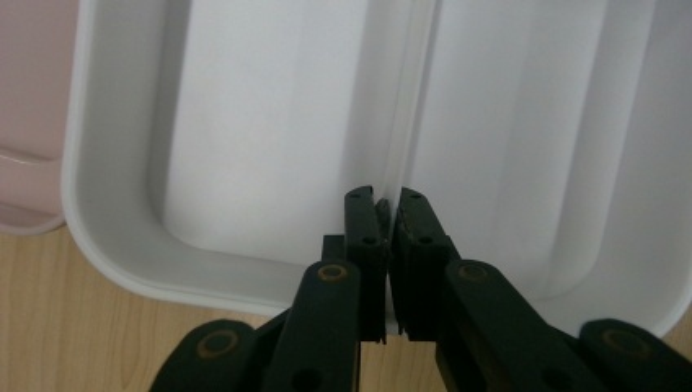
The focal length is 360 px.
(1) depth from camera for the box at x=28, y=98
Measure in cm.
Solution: 13.9 centimetres
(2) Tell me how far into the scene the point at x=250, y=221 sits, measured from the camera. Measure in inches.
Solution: 7.4 inches
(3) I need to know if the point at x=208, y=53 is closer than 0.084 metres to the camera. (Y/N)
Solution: N
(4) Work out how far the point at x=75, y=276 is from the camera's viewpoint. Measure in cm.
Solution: 23.5 centimetres
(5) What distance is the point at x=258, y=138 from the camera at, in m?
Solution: 0.186 metres
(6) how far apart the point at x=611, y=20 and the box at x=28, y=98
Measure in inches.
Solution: 10.9 inches
